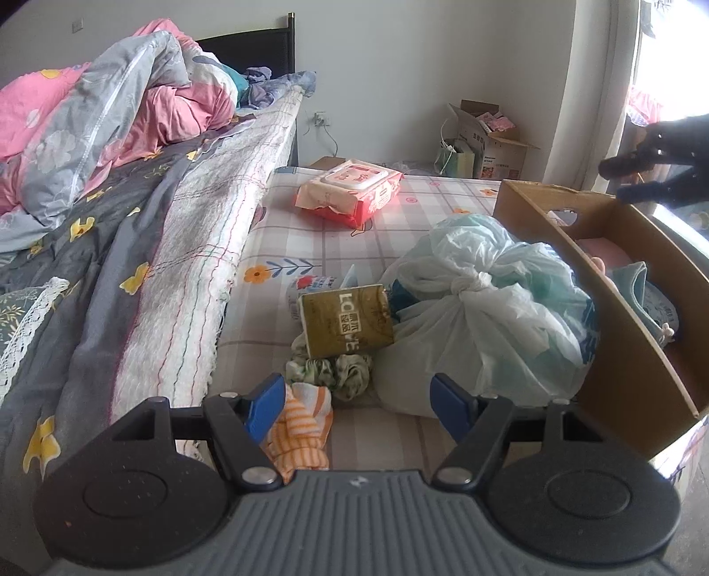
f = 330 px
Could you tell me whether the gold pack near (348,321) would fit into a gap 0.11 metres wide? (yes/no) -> yes
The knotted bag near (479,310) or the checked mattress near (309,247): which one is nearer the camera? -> knotted bag
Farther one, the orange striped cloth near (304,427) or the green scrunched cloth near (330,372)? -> green scrunched cloth
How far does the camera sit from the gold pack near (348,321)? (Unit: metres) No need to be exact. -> 0.27
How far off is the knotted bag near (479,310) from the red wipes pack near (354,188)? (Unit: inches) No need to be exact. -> 12
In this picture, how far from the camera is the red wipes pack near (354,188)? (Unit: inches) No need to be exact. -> 19
